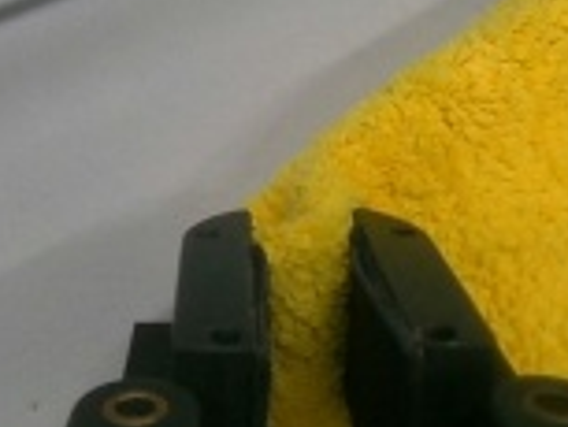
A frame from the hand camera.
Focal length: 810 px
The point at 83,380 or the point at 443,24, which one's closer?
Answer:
the point at 83,380
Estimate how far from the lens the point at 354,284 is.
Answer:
around 8.6 centimeters
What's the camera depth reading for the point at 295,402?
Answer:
around 8.9 centimeters
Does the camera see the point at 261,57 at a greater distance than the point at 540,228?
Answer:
yes
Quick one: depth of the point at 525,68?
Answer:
around 10.8 centimeters
